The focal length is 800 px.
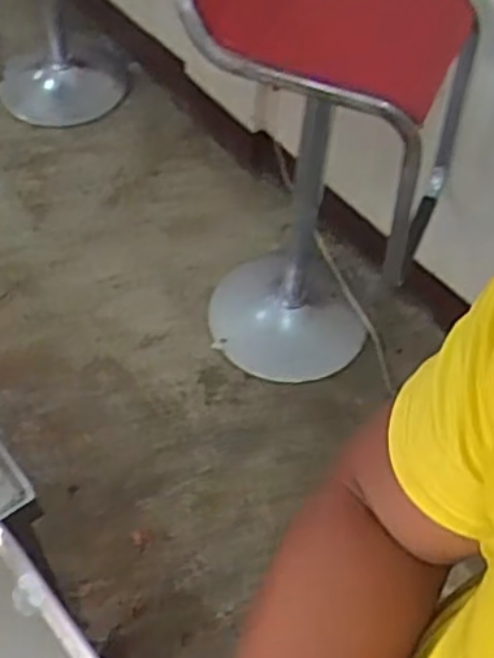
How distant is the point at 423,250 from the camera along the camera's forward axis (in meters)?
1.872

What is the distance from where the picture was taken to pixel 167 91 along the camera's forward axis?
111.84 inches

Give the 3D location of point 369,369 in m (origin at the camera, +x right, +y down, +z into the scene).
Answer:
(0.297, 0.102, 1.949)

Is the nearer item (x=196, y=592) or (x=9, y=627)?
(x=9, y=627)

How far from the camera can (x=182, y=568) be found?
1.605 meters

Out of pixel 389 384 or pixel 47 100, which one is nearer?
pixel 389 384

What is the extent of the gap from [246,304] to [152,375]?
299 mm

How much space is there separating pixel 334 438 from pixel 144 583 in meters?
0.519

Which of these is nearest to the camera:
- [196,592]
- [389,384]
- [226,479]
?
[196,592]

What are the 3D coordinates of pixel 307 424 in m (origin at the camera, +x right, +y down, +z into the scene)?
(0.133, 0.213, 1.762)

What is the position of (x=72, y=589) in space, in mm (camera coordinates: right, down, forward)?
(-351, 523, 1548)

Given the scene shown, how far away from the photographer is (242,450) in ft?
5.850

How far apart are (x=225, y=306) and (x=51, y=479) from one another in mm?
605

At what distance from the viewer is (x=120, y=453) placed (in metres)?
1.781

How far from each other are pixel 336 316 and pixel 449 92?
0.668 m

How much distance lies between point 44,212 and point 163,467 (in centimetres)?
99.4

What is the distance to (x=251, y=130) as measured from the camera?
2410 mm

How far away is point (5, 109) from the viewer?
2603 mm

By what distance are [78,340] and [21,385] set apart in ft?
0.606

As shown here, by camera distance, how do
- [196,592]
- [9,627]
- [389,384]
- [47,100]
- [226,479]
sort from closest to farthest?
[9,627]
[196,592]
[226,479]
[389,384]
[47,100]

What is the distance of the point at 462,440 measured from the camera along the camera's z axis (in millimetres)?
393

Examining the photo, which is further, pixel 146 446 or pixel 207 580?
pixel 146 446

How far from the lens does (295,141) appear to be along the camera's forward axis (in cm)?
238.5
